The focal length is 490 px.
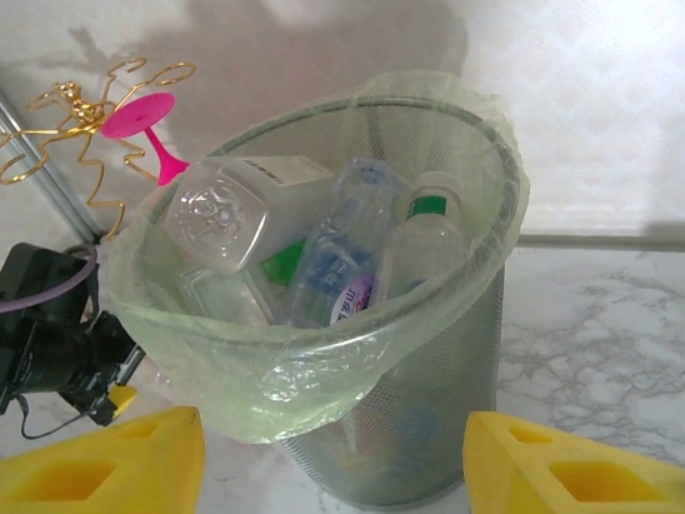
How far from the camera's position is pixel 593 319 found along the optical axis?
537 mm

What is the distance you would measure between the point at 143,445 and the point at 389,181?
314 mm

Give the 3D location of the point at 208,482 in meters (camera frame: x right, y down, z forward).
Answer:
(-0.138, 0.231, 0.505)

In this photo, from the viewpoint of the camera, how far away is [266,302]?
0.33 m

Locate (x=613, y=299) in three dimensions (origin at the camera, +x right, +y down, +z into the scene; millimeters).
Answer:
(299, 47, 549)

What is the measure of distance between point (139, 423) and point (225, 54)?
580mm

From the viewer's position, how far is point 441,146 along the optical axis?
15.49 inches

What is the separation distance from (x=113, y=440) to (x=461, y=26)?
1.677ft

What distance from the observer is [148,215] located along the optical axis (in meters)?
0.35

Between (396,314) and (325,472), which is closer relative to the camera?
(396,314)

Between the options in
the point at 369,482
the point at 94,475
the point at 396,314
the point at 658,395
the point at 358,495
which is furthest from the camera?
the point at 658,395

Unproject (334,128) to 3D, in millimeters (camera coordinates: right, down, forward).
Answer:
(-7, -112, 424)

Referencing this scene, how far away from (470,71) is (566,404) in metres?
0.35

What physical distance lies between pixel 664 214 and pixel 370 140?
38.8 centimetres

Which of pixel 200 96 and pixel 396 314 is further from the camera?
pixel 200 96

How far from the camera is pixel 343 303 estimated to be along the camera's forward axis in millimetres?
317

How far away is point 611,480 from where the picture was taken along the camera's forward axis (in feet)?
0.23

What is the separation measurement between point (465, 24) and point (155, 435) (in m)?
0.51

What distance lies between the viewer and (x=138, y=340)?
27.9 centimetres

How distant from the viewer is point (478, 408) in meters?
0.37

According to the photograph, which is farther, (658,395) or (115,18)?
(115,18)

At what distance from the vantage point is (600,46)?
1.535ft

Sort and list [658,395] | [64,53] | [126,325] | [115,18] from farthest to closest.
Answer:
[64,53] → [115,18] → [658,395] → [126,325]
